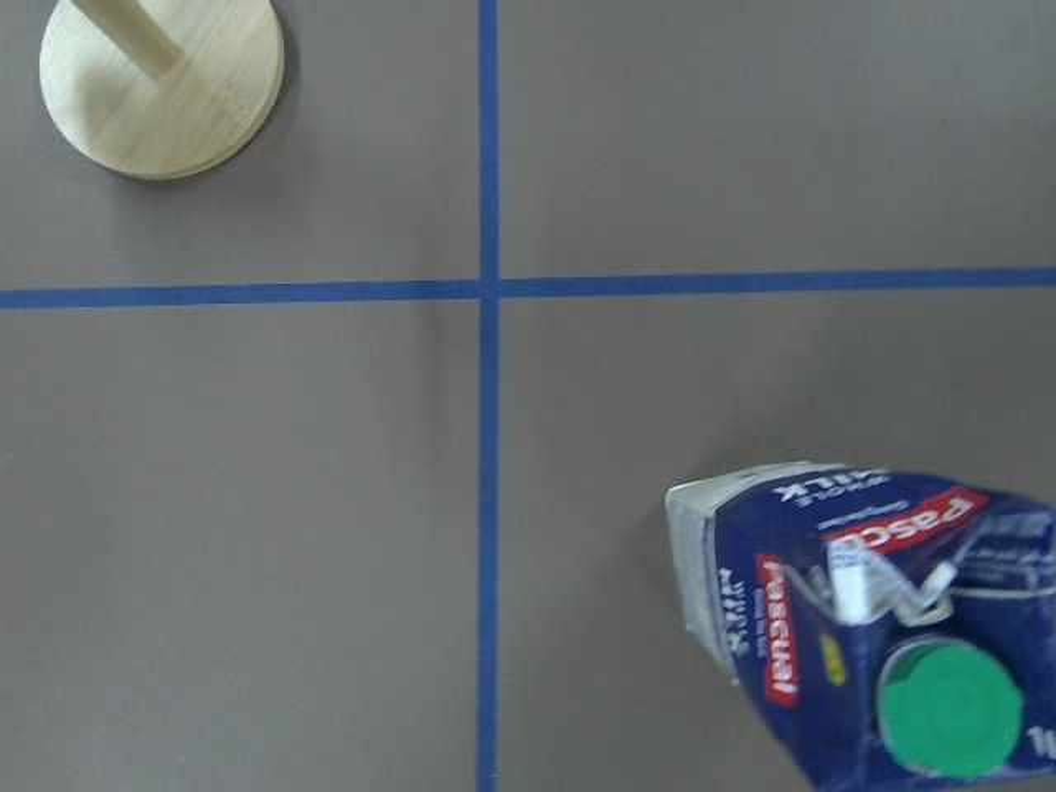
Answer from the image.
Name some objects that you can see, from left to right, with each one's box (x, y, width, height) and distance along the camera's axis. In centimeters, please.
- wooden paper towel holder: [40, 0, 244, 180]; 39.6 cm
- blue milk carton: [667, 462, 389, 330]; 18.9 cm

